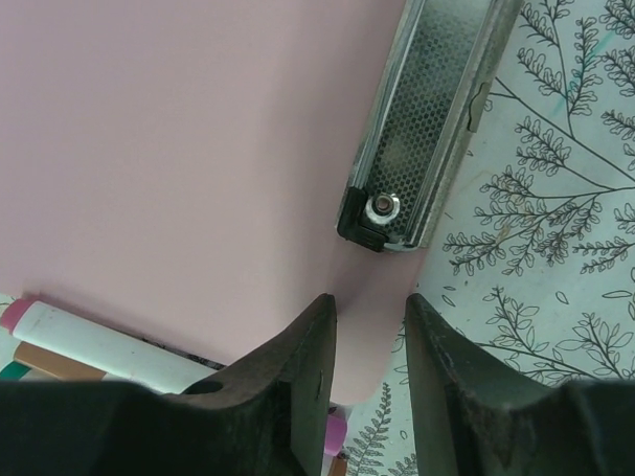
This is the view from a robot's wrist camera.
pixel (x=511, y=258) z-depth (cm): 14.0
camera depth of pixel (x=576, y=359) (cm): 14.5
pixel (x=582, y=78) depth (from camera) (cm): 12.3
pixel (x=184, y=178) vs pixel (x=450, y=15) nearer: pixel (x=450, y=15)
